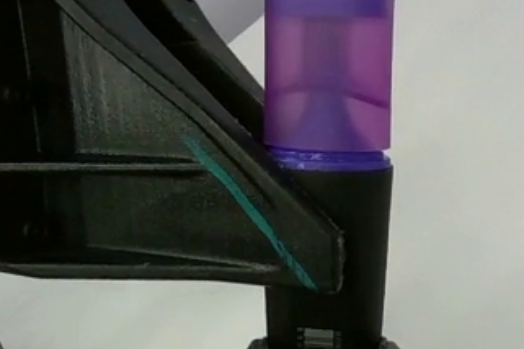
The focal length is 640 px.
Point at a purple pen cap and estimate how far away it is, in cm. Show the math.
Position in the image: (327, 31)
Edges: (265, 75), (390, 75)
Apparent size = 390 − 265 = 125 px
Actual size ≈ 2.5 cm
Distance from the camera = focal length × actual size / apparent size = 640 × 2.5 / 125 = 12.8 cm
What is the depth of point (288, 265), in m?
0.131
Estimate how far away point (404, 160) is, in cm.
51.4
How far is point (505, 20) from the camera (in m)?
0.566
